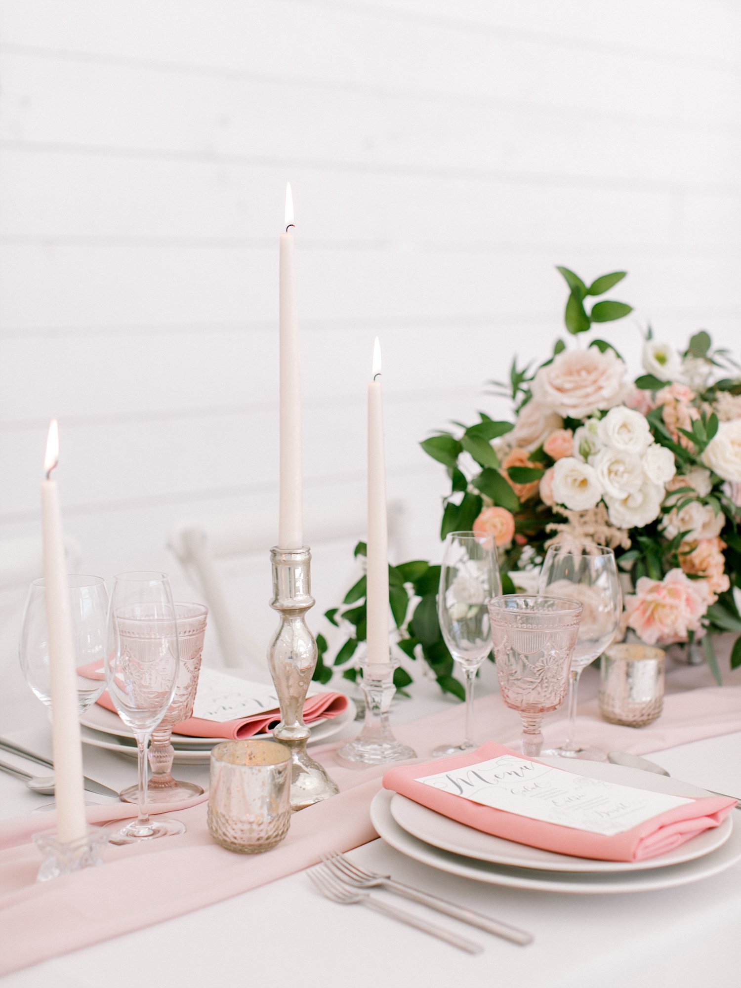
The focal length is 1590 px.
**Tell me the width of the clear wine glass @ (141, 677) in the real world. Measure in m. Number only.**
0.06

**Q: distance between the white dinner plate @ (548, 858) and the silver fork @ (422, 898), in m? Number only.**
0.10

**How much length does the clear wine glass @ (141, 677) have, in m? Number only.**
0.21

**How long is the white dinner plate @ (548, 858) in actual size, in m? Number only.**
0.24

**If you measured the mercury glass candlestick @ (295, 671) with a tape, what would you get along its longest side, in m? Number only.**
0.21

